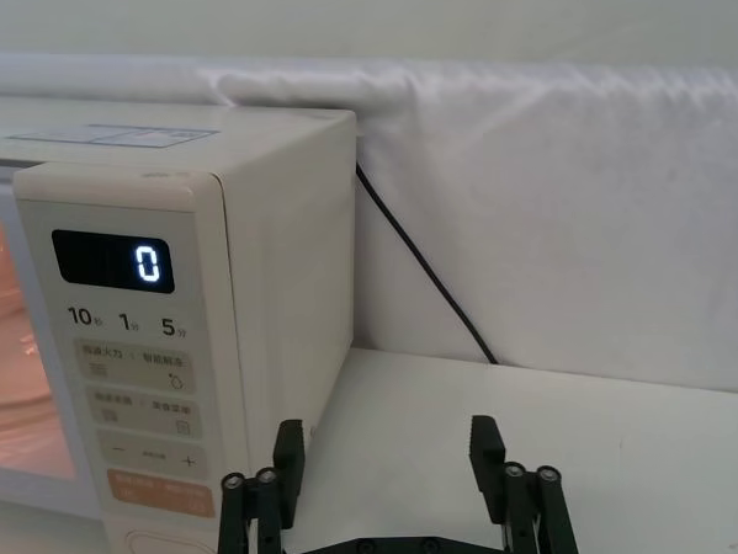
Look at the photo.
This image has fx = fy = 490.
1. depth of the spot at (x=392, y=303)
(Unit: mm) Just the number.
520
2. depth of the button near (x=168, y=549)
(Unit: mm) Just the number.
267
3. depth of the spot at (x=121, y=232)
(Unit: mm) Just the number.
191
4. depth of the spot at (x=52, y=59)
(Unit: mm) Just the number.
482
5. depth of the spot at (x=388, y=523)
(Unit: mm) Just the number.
341
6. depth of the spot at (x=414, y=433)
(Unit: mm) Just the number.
425
